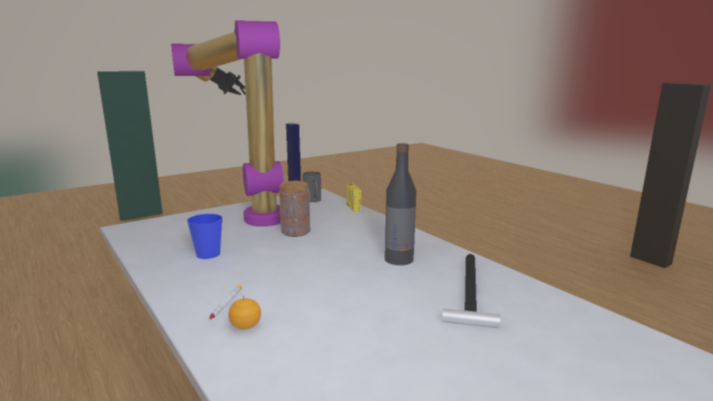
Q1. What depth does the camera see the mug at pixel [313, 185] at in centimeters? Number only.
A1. 174

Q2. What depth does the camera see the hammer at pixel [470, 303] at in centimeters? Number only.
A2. 100

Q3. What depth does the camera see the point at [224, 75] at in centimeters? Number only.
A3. 166

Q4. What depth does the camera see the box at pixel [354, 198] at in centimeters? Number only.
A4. 164

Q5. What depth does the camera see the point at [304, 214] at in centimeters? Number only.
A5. 142

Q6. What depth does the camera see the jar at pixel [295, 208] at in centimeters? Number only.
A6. 140

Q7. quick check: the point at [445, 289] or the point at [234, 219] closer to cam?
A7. point at [445, 289]

